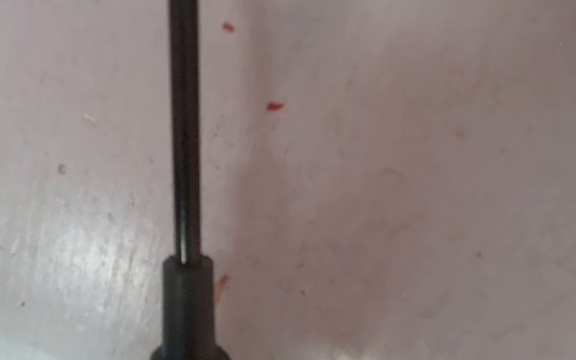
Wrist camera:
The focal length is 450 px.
Q: How far does the camera sit from the point at (x=367, y=229)? Measure in inches.
A: 3.8 inches
Q: Need depth of the point at (x=221, y=65) from the camera. Measure in inches.
A: 3.4 inches
Q: Could you estimate how far the point at (x=470, y=55) is from the camera? Measure in inches.
A: 3.5 inches
Q: Report the depth value at the point at (x=442, y=233). Measure in inches.
A: 3.8 inches
Q: Tell me the distance from the viewpoint to the point at (x=94, y=35). Measure in inches.
A: 3.3 inches
Q: How far is the point at (x=442, y=233) located from the point at (x=470, y=55)? Measure in inches.
A: 1.2 inches
